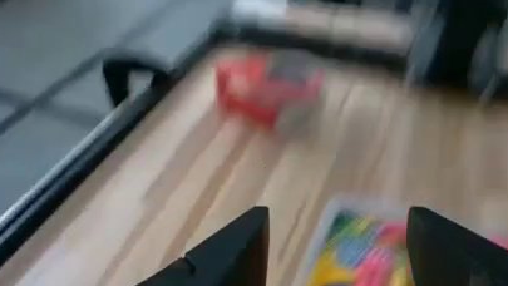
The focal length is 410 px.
1. If this photo were printed on thin paper and viewed from the back against a light, which side would the short pink marker at <375, 272> be on, right or left?
(a) left
(b) right
a
2. What sign is the crayon boxes at <346, 255>'s horizontal offset from centre if leftward counts as positive, positive or negative?
(a) negative
(b) positive
a
